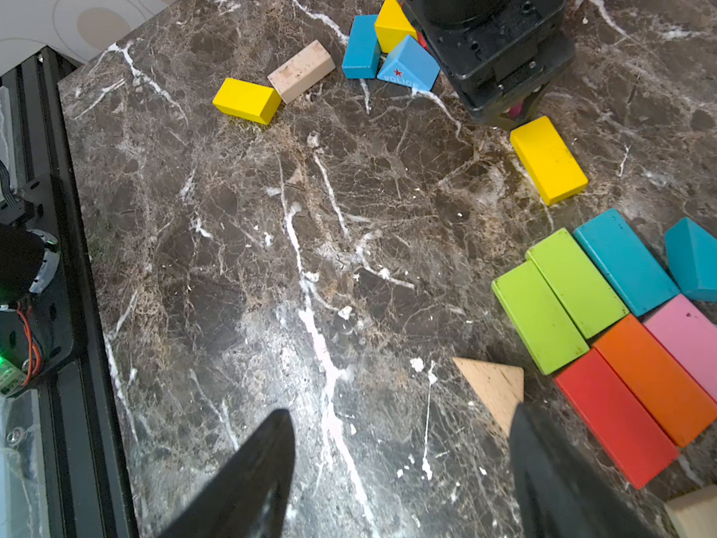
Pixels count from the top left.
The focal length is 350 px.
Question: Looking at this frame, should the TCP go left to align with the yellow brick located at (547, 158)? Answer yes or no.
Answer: No

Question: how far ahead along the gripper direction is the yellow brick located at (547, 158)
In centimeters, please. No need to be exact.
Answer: 18

